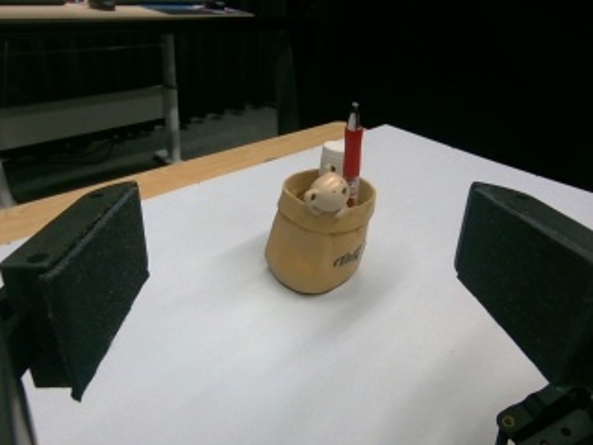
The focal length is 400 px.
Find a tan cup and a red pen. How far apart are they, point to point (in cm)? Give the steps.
Tan cup: pixel (315, 241), depth ≈ 29.7 cm
Red pen: pixel (351, 162), depth ≈ 27.1 cm
Gap across the image ≈ 5.9 cm
Depth gap = 29.7 - 27.1 = 2.6 cm
Total distance = √(gap across the image² + depth gap²) = √(5.9² + 2.6²) = 6.4 cm
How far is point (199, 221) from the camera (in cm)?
40.5
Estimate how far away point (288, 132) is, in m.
1.700
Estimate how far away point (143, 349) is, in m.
0.266
